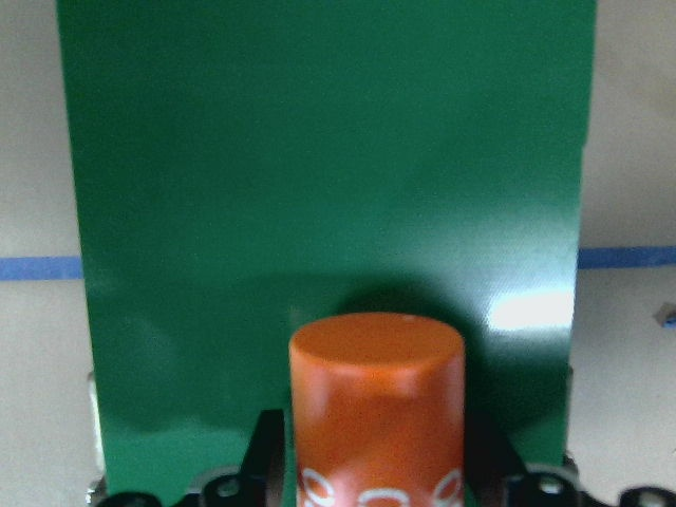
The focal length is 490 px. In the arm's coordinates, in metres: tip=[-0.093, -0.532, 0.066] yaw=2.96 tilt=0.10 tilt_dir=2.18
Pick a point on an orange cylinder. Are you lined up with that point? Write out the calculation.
Orange cylinder: at (378, 377)
Going straight down, the gripper lands at: (378, 431)
Gap right in the picture ≈ -0.007 m
Gap up in the picture ≈ 0.038 m
Picture right, in the arm's axes = (cos(yaw), sin(yaw)) = (cos(2.96), sin(2.96)) = (-0.984, 0.181)
Picture up, in the arm's axes = (-sin(yaw), cos(yaw)) = (-0.181, -0.984)
Move = gap right * picture right + gap up * picture up = -0.007 * (-0.984, 0.181) + 0.038 * (-0.181, -0.984) = (0.000, -0.039) m
Goal = tip + move = (-0.093, -0.532) + (0.000, -0.039) = (-0.093, -0.571) m
Length of the move = sqrt(0.000^2 + (-0.039)^2) = 0.039 m
Lined up (within 0.02 m)? 0.039 >= 0.02, so no
